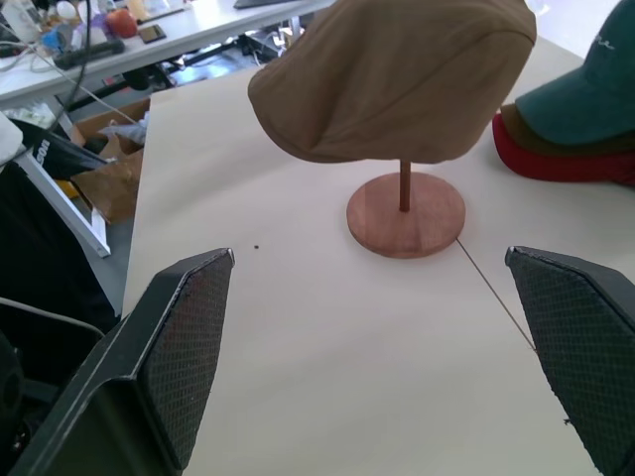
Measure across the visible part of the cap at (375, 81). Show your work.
Physical size ≈ 20.9 cm
Endpoints: (251, 81), (514, 81)
Apparent size = 514 − 251 = 263 px
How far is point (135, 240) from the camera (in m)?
0.517
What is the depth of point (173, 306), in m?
0.067
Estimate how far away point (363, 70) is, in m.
0.293
